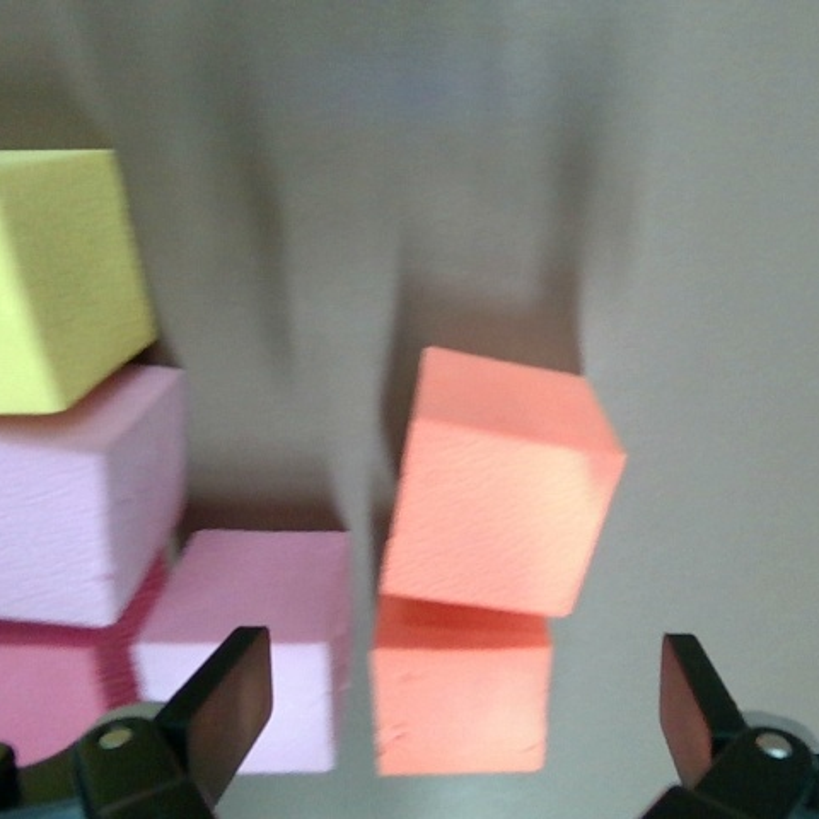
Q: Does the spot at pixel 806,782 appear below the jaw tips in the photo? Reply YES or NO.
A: YES.
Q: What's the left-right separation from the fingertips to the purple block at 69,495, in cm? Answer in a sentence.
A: The left-right offset of the purple block at 69,495 with respect to the end effector is 10.7cm left.
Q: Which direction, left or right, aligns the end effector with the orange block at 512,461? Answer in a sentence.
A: Relative to my fingers, the orange block at 512,461 is on my right.
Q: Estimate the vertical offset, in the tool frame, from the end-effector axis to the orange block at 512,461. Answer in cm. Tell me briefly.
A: The gripper should go 4.9cm up.
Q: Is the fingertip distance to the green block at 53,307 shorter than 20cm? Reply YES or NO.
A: YES
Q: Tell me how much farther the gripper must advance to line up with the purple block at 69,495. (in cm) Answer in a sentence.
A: Only counting the approach direction, the purple block at 69,495 is forward of the fingertip plane by 1.4cm.
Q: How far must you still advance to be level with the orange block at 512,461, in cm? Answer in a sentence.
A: The along-axis distance from the fingertips to the orange block at 512,461 works out to 1.9cm.
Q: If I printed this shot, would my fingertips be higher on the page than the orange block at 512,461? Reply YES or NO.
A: NO.
